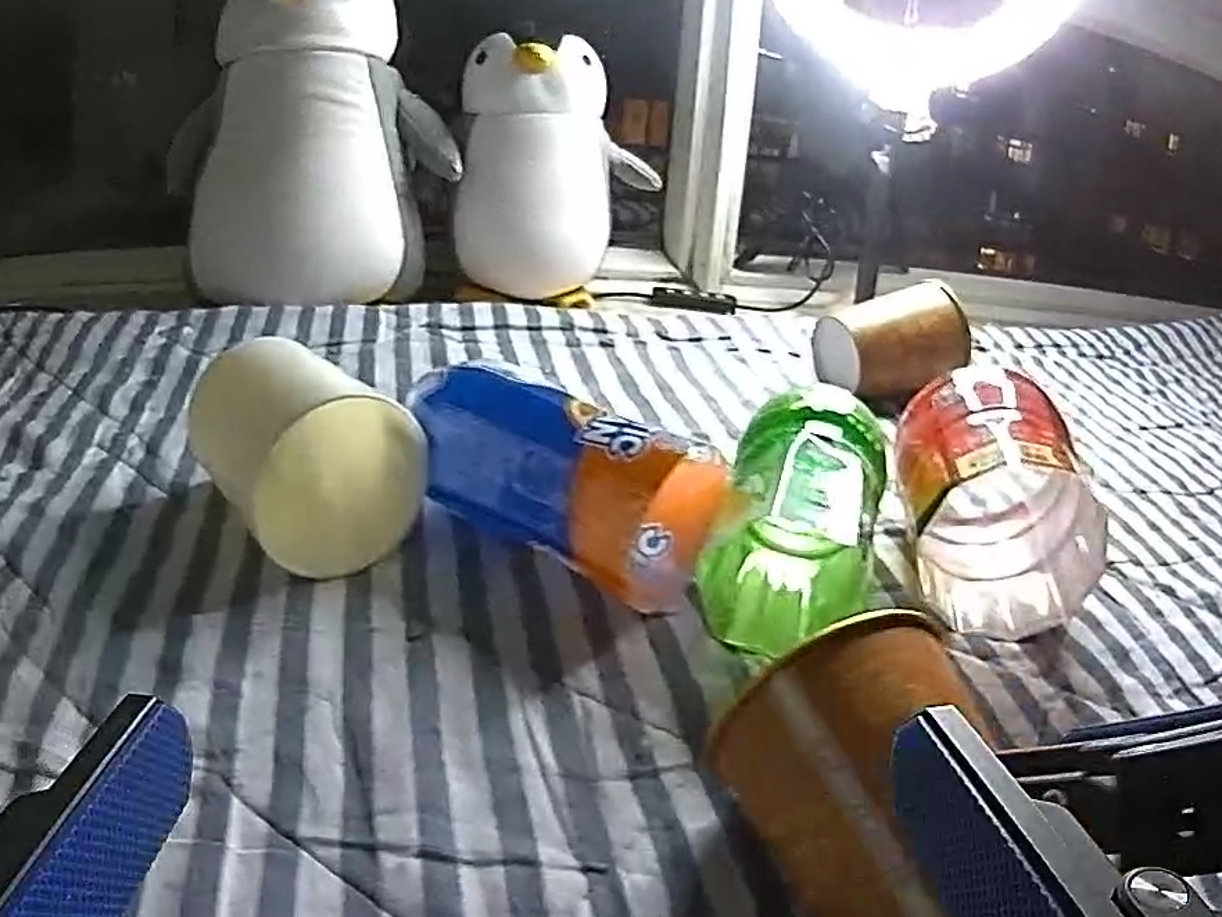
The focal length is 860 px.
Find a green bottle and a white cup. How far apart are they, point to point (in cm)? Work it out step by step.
Green bottle: pixel (796, 527), depth ≈ 26.0 cm
White cup: pixel (311, 455), depth ≈ 28.9 cm
Gap in the image plane ≈ 16.1 cm
Depth gap = 28.9 - 26.0 = 2.9 cm
Distance = sqrt(gap in the image plane^2 + depth gap^2) = sqrt(16.1^2 + 2.9^2) = 16.4 cm
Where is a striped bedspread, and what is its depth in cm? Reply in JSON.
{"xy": [401, 826], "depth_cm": 21.3}
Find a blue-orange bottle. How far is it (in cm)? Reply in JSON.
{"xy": [568, 483], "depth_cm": 29.6}
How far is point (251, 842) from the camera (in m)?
0.203
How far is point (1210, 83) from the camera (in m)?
0.689
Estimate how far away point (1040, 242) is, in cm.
76.9
